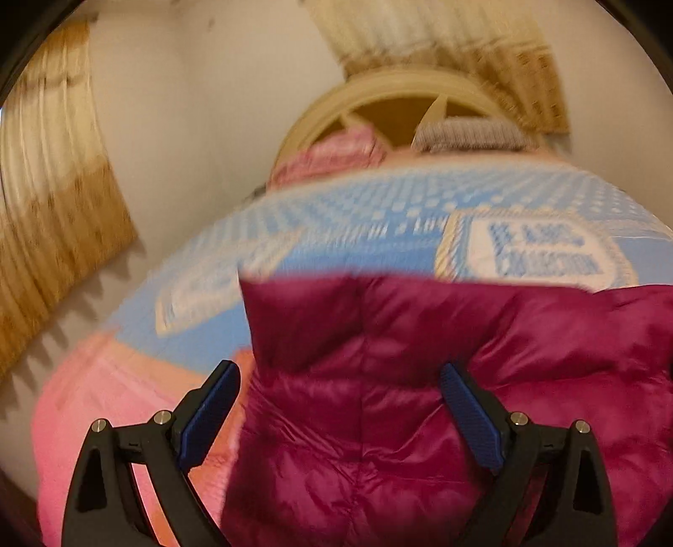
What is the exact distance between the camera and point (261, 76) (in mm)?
1335

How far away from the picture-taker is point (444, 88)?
3.482 feet

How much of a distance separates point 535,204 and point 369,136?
3.804ft

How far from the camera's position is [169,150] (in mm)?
1389

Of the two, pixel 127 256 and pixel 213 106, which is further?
pixel 213 106

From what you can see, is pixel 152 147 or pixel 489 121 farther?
pixel 152 147

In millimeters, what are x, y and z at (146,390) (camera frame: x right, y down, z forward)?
(-255, 135, 253)

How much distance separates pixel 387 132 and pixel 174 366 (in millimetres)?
1587

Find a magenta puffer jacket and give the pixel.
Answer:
(420, 337)

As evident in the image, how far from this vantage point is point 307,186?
1.067 metres

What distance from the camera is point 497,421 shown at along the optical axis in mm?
61

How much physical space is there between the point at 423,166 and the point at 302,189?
0.508 m

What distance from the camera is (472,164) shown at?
0.773 meters

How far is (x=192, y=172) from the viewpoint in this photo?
64.01 inches

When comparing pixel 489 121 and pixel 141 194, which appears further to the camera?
pixel 141 194

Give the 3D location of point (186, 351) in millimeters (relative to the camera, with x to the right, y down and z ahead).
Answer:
(-208, 87, 304)

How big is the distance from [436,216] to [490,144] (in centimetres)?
91.0

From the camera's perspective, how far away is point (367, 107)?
1285mm
